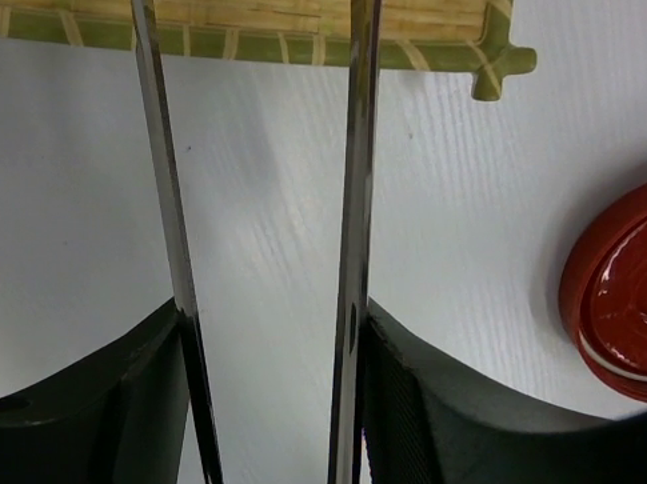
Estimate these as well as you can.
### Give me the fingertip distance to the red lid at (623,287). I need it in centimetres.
18 centimetres.

